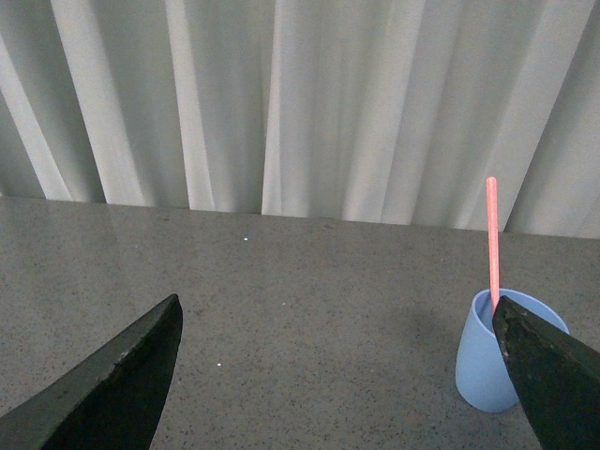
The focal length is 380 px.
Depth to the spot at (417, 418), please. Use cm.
around 35.2 cm

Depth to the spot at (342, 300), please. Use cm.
around 49.2 cm

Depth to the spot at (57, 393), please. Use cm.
around 6.4 cm

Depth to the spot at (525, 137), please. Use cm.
around 54.8 cm

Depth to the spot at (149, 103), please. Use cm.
around 60.0 cm

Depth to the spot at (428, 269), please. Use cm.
around 55.3 cm

